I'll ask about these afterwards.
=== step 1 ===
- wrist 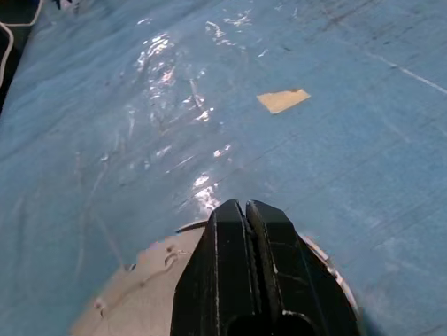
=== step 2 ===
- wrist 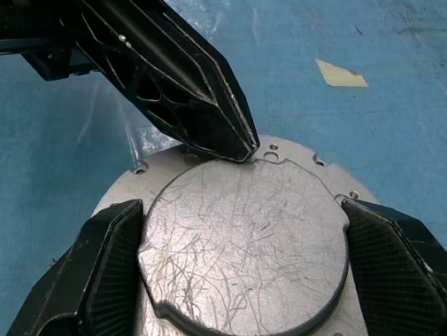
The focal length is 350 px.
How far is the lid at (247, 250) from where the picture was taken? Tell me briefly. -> 8.9 cm, roughly.
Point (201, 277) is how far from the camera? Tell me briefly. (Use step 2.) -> About 8.3 cm from the camera.
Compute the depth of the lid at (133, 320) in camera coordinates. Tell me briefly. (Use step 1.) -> Its depth is about 10.9 cm.
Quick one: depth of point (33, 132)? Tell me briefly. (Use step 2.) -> Roughly 18.2 cm.
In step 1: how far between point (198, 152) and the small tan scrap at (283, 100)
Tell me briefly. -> Around 6.2 cm.
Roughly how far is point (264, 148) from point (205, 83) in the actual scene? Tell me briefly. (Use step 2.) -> ~3.0 cm
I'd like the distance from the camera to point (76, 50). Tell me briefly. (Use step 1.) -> Roughly 49.4 cm from the viewpoint.
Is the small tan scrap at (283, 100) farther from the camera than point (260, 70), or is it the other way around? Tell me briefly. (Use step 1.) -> I think point (260, 70).
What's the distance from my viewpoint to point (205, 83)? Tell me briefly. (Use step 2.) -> Close to 9.8 cm.
